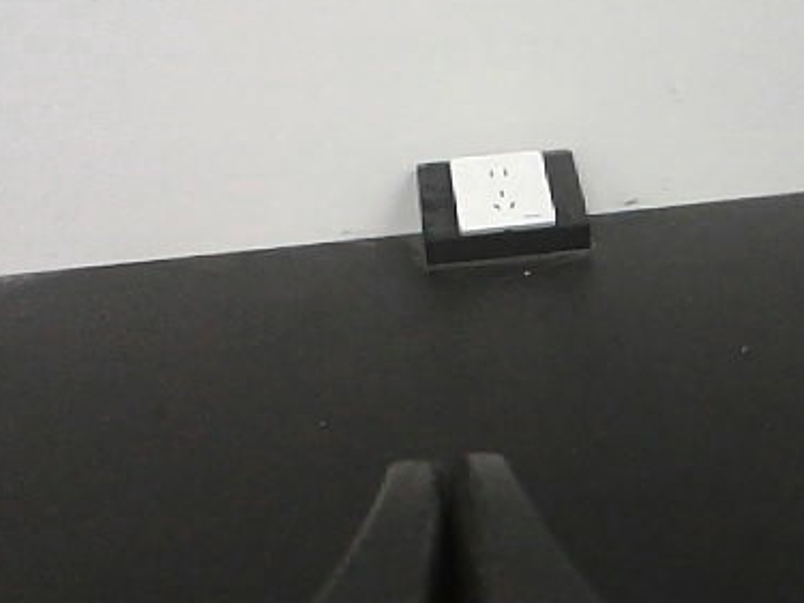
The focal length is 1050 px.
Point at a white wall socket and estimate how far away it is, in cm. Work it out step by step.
Pixel: (500, 187)
Opposite edges: (455, 197), (549, 187)
Apparent size = √((549 - 455)² + (197 - 187)²) = 95 px
Actual size ≈ 8.4 cm
Distance = focal length × actual size / apparent size = 1050 × 8.4 / 95 = 92.8 cm
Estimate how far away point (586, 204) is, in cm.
100.7
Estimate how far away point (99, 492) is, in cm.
62.5
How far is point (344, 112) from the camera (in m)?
0.959
